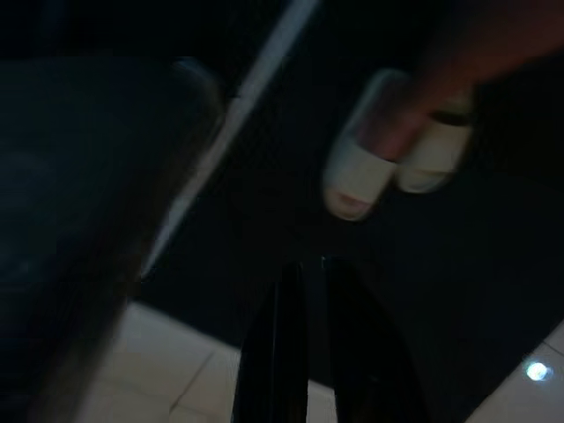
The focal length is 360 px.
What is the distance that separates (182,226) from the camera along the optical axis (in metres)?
0.530

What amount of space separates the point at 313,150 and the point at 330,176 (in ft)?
0.152

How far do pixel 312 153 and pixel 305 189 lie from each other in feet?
0.169

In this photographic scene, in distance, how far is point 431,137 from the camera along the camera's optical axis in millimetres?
437

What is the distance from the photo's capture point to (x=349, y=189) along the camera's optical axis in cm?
47.4

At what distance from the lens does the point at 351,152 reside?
465 mm

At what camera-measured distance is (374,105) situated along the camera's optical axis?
1.451 feet

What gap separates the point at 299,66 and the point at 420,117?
0.172 m

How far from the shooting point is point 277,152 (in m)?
0.503

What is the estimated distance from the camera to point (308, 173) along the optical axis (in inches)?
20.22

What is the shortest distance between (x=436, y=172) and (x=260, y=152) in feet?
0.779

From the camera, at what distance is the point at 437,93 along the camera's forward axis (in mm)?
370

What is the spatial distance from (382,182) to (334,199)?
0.225 ft

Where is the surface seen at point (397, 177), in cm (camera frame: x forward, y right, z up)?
(48.4, 15.5, 4.0)

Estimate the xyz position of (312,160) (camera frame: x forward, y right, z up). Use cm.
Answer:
(50.9, 4.3, 6.6)

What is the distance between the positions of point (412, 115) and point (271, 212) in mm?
232

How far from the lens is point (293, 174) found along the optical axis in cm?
51.2

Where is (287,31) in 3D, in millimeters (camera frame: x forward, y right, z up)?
(457, 7, 226)
